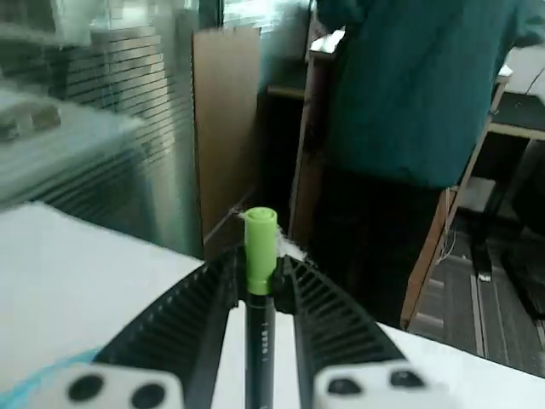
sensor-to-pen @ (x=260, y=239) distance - 0.126 meters
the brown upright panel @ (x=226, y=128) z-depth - 1.341 meters
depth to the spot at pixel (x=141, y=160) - 1.042 meters
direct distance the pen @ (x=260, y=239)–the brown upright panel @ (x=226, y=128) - 1.260 meters
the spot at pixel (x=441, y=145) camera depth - 0.898 meters
